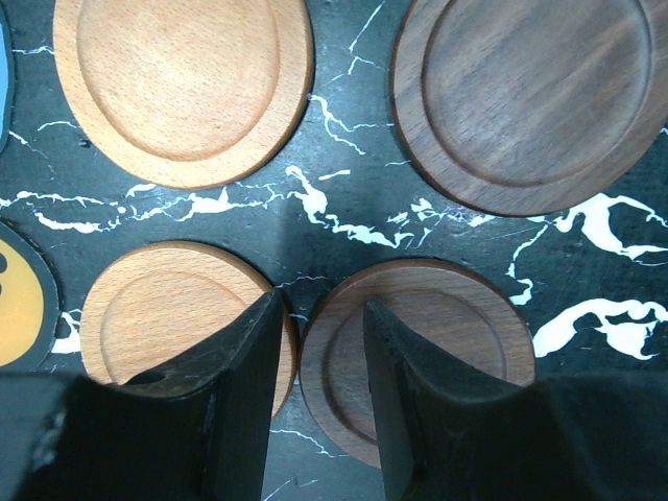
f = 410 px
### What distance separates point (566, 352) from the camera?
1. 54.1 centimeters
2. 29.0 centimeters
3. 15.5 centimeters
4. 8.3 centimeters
3

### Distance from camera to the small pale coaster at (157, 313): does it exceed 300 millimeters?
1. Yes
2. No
2

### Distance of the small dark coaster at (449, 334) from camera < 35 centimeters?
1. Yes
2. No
1

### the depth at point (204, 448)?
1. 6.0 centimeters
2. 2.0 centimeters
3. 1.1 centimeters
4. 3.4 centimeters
1

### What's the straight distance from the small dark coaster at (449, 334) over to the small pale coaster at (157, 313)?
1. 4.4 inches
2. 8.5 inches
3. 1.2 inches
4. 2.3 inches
1

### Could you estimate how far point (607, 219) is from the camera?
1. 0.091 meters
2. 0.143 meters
2

